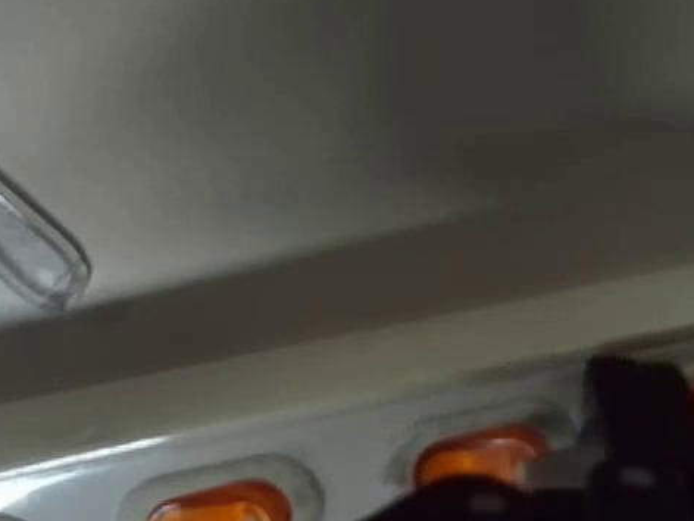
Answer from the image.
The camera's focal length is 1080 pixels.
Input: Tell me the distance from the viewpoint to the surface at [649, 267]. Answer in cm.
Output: 19.8 cm.
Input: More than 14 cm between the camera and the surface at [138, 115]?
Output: Yes.
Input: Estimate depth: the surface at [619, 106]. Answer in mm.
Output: 190 mm.
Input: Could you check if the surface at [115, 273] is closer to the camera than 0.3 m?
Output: Yes.
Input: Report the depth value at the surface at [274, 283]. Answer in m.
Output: 0.194 m.
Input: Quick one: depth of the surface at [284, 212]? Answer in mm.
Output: 191 mm.
